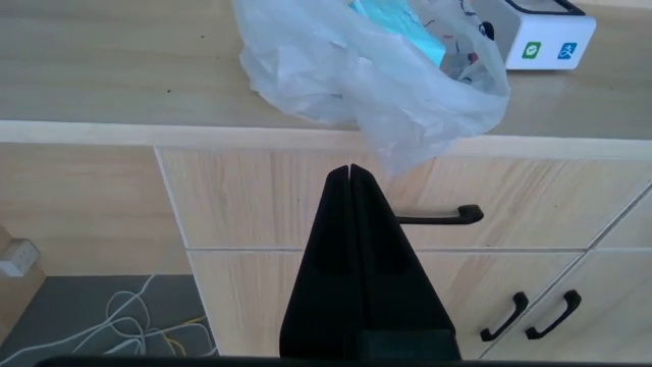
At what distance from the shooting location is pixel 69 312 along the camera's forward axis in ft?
3.695

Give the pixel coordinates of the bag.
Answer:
(377, 71)

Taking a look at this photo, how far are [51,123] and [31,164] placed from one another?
2.798 feet

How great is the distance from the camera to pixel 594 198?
342mm

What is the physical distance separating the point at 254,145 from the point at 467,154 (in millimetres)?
186

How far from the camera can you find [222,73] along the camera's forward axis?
1.002 ft

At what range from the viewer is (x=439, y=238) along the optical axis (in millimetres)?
372

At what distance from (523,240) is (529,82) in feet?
0.581

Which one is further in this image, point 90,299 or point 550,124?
point 90,299

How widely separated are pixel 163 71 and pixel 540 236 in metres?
0.435

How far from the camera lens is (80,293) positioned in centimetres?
117.0

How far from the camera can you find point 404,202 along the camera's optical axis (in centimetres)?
33.4

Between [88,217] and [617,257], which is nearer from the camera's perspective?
[617,257]

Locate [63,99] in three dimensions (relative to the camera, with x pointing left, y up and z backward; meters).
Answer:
(0.216, 0.075, -0.263)

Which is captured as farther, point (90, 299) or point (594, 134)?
point (90, 299)

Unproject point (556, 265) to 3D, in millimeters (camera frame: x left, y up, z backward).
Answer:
(-293, -96, -422)

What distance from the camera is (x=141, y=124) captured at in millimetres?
256

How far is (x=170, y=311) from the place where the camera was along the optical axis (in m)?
1.152
